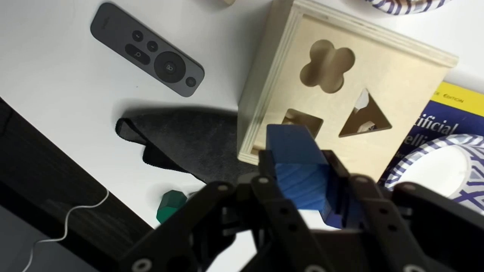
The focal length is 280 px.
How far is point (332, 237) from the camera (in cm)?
9.3
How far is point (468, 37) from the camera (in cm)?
34.4
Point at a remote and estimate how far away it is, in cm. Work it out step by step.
Position in the image: (125, 35)
Opposite edges: (136, 65), (157, 34)
Span in the image = sqrt((157 - 136)^2 + (65 - 34)^2) = 37 px
True span ≈ 4.6 cm
Depth = focal length * true span / span in the image = 280 * 4.6 / 37 = 34.8 cm
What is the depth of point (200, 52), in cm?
34.5
